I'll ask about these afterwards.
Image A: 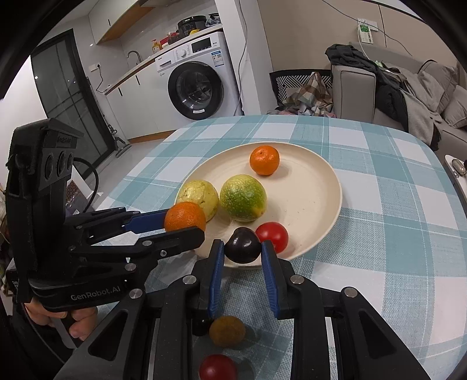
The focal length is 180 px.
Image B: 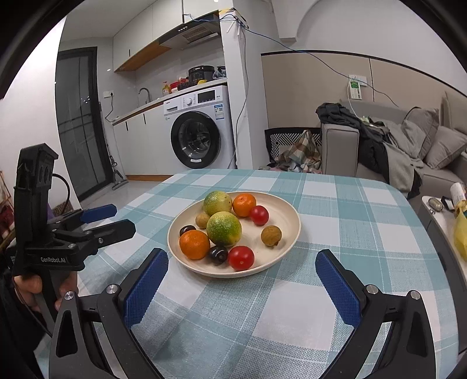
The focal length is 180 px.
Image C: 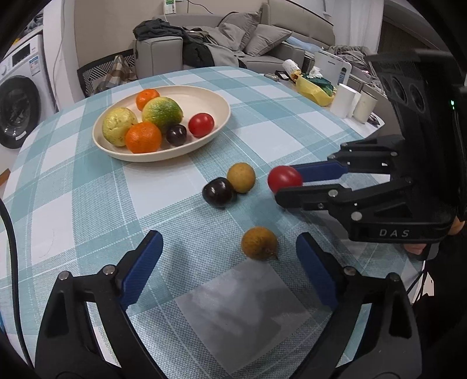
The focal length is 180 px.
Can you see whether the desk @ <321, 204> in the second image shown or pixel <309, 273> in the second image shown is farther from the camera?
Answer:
desk @ <321, 204> in the second image shown
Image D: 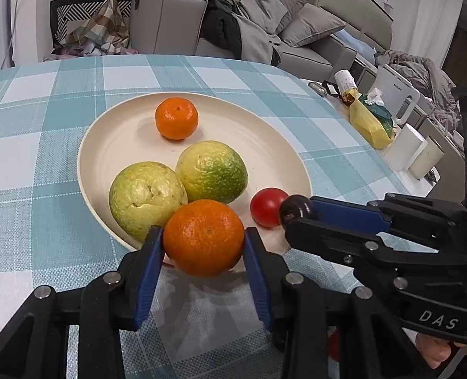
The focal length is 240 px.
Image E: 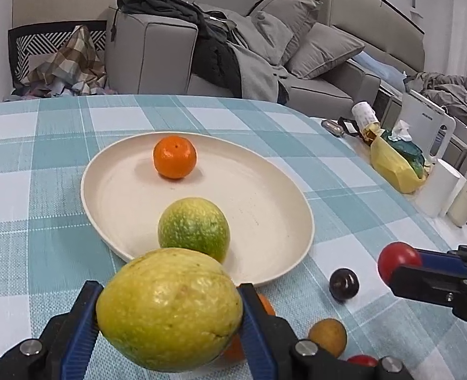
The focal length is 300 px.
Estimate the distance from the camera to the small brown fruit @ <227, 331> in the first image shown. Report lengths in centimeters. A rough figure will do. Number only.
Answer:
11
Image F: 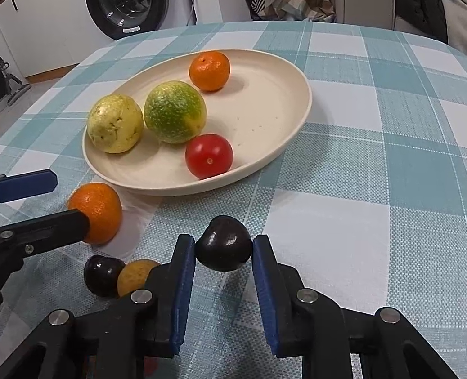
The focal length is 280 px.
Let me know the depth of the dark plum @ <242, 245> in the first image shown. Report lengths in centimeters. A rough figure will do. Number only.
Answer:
12
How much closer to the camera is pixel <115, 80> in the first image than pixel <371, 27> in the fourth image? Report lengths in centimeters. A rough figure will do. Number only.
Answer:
51
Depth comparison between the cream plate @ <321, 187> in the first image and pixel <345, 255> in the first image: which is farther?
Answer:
cream plate @ <321, 187> in the first image
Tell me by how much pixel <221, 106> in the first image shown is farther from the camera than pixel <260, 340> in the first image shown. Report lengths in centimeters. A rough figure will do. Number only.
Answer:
101
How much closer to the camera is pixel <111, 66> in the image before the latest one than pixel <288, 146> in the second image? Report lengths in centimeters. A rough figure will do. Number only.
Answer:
31
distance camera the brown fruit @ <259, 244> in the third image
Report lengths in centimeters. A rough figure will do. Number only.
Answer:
12
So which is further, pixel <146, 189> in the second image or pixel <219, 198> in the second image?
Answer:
pixel <146, 189> in the second image
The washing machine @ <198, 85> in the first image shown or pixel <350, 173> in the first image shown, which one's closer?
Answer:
pixel <350, 173> in the first image shown
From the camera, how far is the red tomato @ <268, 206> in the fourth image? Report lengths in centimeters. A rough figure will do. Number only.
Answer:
18
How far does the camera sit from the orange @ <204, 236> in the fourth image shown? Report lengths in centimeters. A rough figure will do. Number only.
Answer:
11
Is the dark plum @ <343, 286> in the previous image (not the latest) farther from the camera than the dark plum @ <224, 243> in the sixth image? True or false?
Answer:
true
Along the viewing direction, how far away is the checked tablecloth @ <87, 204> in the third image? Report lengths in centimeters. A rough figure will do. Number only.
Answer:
14
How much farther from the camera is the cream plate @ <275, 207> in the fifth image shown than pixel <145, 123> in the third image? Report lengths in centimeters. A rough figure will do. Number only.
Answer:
12
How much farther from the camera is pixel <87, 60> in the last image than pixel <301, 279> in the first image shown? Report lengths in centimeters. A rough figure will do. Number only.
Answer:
37
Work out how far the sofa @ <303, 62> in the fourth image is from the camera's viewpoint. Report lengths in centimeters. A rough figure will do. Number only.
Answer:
116
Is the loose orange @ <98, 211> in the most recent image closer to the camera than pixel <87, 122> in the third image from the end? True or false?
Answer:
true
